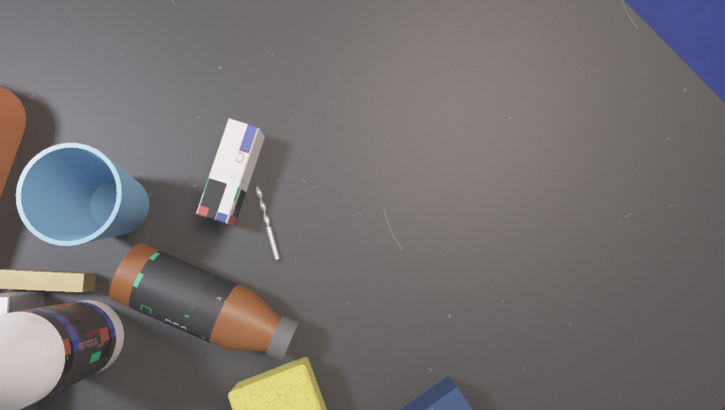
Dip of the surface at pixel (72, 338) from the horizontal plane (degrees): 90 degrees
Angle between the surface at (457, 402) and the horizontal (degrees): 0 degrees
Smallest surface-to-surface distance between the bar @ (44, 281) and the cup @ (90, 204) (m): 0.03 meters
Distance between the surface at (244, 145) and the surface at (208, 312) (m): 0.12 meters
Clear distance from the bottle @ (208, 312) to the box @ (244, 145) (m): 0.04 meters
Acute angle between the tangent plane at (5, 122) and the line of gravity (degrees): 0 degrees
